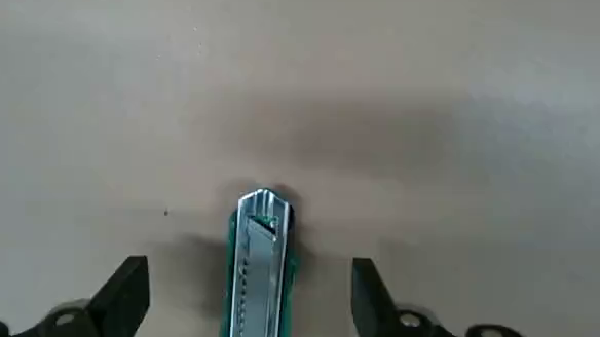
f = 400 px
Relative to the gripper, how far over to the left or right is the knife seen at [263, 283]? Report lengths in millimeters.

right 4mm

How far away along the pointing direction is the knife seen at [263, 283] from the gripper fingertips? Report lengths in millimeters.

around 8mm

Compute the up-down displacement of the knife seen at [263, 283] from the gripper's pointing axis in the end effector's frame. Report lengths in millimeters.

down 10mm

